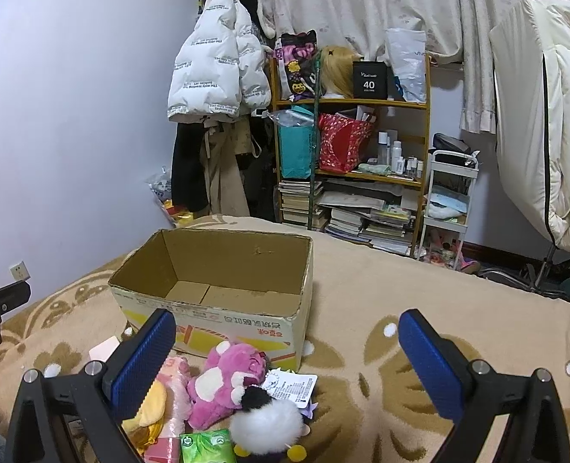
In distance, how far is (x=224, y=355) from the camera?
247 mm

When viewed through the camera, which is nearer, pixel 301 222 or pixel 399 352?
pixel 399 352

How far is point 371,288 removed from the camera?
0.42 meters

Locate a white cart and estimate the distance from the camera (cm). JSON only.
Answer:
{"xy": [449, 199], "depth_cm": 93.9}

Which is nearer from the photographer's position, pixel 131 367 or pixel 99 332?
pixel 131 367

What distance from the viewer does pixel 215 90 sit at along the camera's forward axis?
87.9cm

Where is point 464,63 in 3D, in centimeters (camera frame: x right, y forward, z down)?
(76.4, 76.4, -72.2)

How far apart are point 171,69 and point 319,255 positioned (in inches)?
53.14

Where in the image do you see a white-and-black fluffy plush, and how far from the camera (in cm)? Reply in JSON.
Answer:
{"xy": [267, 421], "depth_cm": 17.1}

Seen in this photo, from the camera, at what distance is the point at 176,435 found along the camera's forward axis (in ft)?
0.63

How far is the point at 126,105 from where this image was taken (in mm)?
1043

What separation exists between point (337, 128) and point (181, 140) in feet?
2.35

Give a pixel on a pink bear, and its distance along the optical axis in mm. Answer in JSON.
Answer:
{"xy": [227, 381], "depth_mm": 229}

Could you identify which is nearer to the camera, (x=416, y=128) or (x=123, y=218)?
(x=416, y=128)

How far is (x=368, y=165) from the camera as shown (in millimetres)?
1102

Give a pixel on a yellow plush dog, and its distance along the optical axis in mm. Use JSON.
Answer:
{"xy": [146, 411], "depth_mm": 187}

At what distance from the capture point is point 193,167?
3.828 ft

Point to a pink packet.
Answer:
[164, 452]

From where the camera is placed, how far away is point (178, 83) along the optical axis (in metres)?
0.86

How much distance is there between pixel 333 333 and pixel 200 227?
490 mm

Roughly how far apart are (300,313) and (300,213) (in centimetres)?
100.7

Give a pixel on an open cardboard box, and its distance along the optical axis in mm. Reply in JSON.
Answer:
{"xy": [220, 323], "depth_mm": 256}

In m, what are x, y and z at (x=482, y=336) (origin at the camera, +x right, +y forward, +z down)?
(0.297, 0.292, 0.157)
